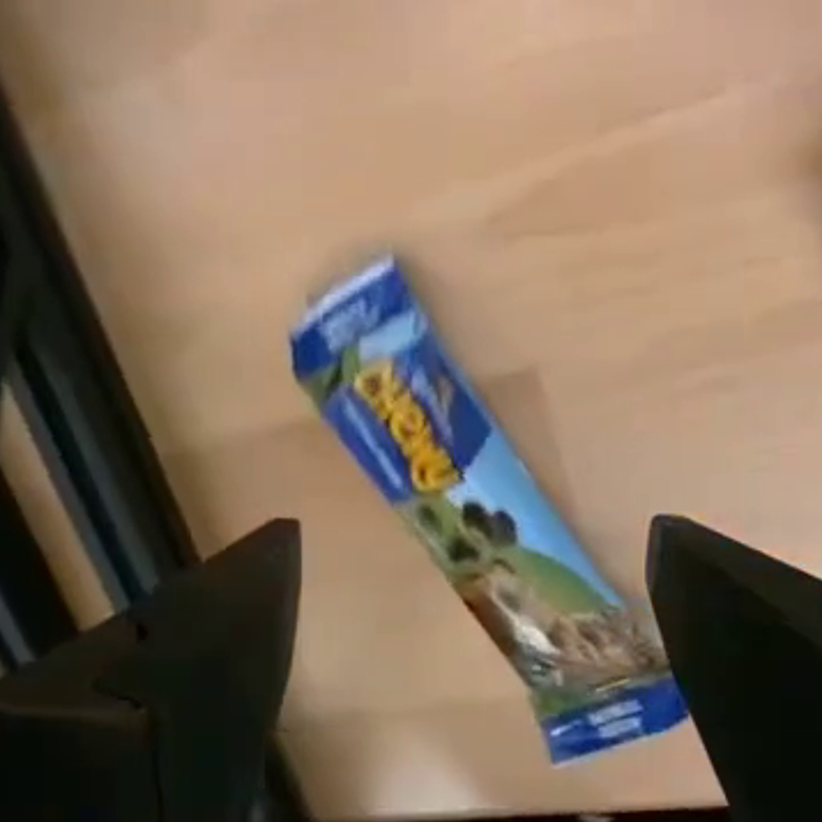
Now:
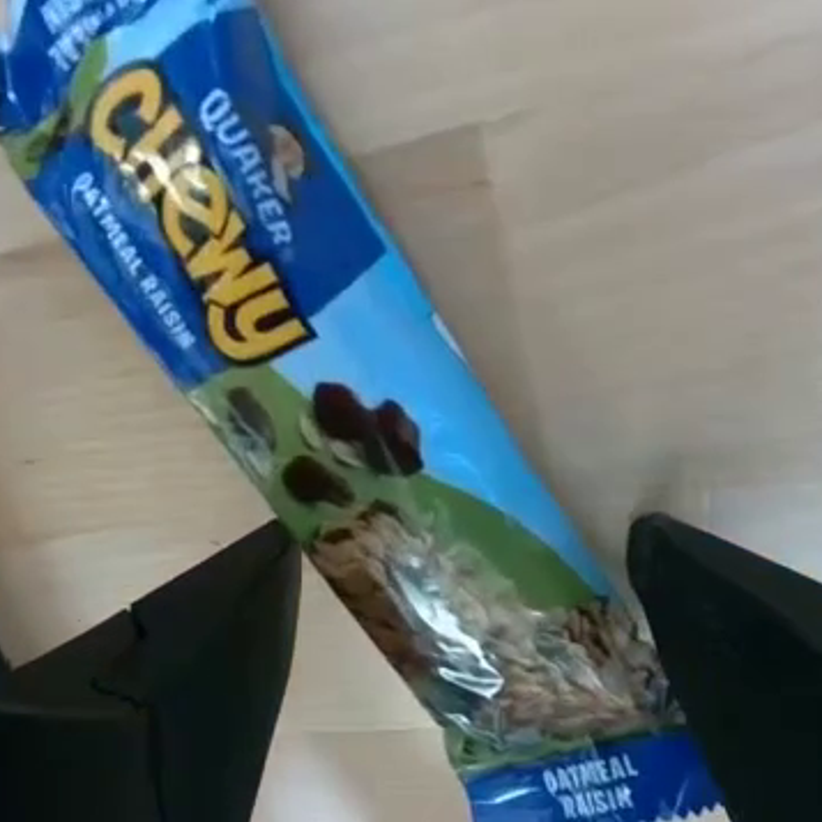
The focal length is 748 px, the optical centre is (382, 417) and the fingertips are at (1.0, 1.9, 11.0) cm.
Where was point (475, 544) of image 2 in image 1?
[546, 579]
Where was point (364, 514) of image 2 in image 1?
[488, 565]
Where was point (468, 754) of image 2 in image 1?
[544, 706]
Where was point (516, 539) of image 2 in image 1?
[568, 577]
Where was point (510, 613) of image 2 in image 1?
[565, 616]
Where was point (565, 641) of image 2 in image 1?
[596, 629]
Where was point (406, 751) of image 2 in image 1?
[498, 708]
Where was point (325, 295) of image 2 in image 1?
[468, 459]
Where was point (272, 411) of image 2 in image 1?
[441, 515]
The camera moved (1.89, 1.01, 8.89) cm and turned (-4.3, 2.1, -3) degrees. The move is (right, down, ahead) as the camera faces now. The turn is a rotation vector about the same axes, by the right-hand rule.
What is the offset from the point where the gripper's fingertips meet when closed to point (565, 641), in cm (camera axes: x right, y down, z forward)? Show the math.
Match in image 1: (596, 629)
Lens distortion: small
With the camera's turn undone = (596, 629) rotated by (4.3, -2.1, 3) degrees = (553, 578)
Shift in y = 578 - 641 = -63 px
Pixels from centre = 578 - 417 = 161 px
Depth = (focal length · move down - pixels from centre · move ahead) / shift = (748 · 1.01 - 161 · 8.89) / (-63) = (755.48 - 1431.29) / (-63) = -675.81 / (-63) = 10.7 cm
Right of the camera = (x - centre x) · depth / focal length = (565 - 382) · 10.7 / 748 = 2.6 cm
Down from the camera = (y - centre y) · depth / focal length = (641 - 417) · 10.7 / 748 = 3.2 cm
From the fingertips = (right, down, depth) - fingertips = (2.6, 3.2, 10.7) - (1.0, 1.9, 11.0) = (1.6, 1.3, -0.3) cm
Is that point where the fingertips would close? maybe
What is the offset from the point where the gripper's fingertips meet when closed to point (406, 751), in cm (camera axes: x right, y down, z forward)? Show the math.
Match in image 1: (498, 708)
Lens distortion: small
With the camera's turn undone = (498, 708) rotated by (4.3, -2.1, 3) degrees = (454, 649)
Shift in y = 649 - 751 = -102 px
Pixels from centre = 649 - 417 = 232 px
Depth = (focal length · move down - pixels from centre · move ahead) / shift = (748 · 1.01 - 232 · 8.89) / (-102) = (755.48 - 2062.48) / (-102) = -1307 / (-102) = 12.8 cm
Right of the camera = (x - centre x) · depth / focal length = (406 - 382) · 12.8 / 748 = 0.4 cm
Down from the camera = (y - centre y) · depth / focal length = (751 - 417) · 12.8 / 748 = 5.7 cm
From the fingertips = (right, down, depth) - fingertips = (0.4, 5.7, 12.8) - (1.0, 1.9, 11.0) = (-0.6, 3.8, 1.8) cm
Is that point where the fingertips would close? no
